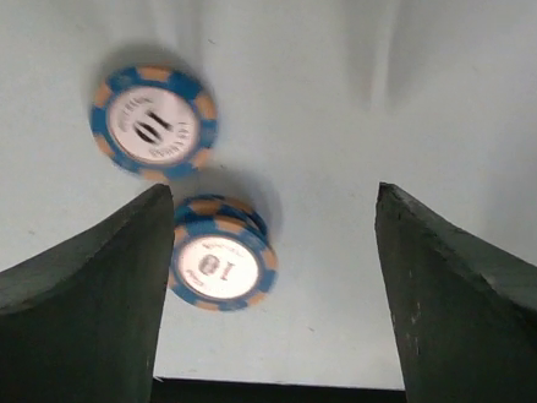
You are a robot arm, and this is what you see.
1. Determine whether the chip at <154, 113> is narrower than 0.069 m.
yes
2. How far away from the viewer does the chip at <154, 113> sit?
16.7 cm
